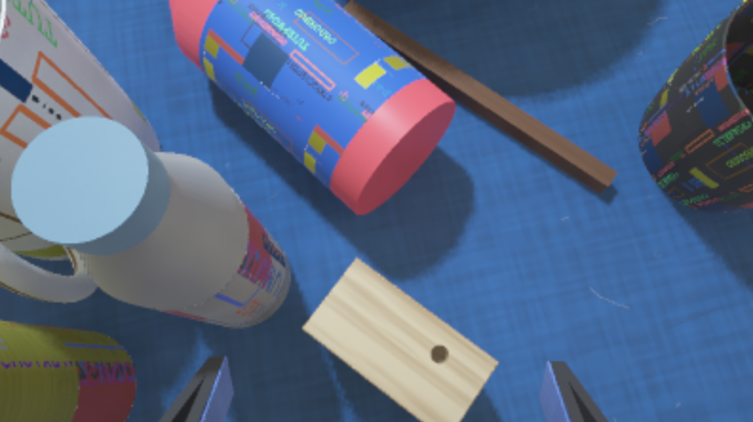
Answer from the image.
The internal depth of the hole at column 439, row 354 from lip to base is 0.9 centimetres.
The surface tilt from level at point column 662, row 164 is 85 deg.
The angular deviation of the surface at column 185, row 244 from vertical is 21 deg.
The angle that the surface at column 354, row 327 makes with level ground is 0 deg.
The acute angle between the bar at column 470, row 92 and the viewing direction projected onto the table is 52 deg.
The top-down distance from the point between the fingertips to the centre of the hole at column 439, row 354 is 2.0 centimetres.
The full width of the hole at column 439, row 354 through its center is 0.6 centimetres.
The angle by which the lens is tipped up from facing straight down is 16 deg.
